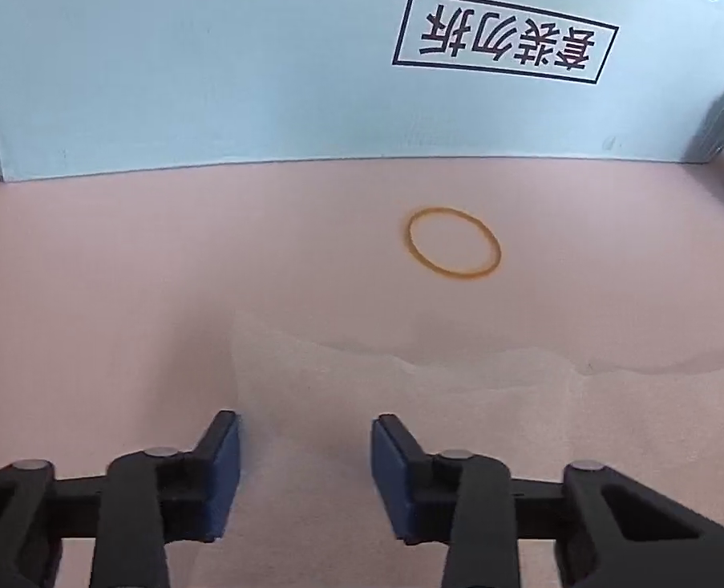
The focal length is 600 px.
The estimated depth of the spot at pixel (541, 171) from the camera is 31.6 cm.
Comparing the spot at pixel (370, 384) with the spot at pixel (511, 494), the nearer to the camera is the spot at pixel (511, 494).
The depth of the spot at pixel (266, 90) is 23.7 cm.
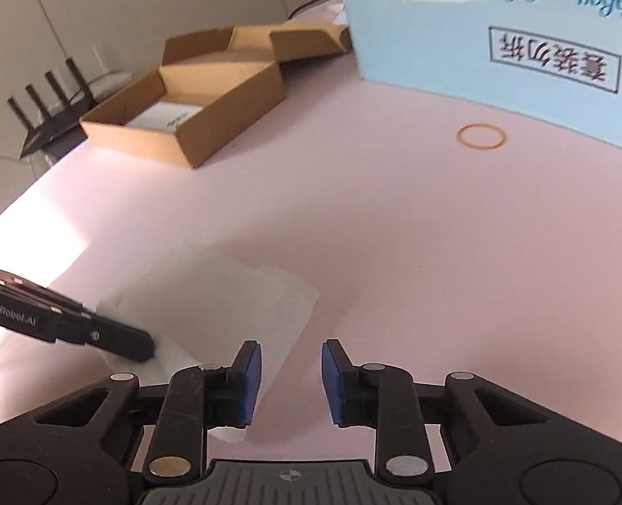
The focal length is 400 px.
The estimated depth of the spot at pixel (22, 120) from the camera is 111.8 cm.
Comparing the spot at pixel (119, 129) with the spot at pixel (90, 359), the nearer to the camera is the spot at pixel (90, 359).
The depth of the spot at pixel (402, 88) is 43.0 cm.
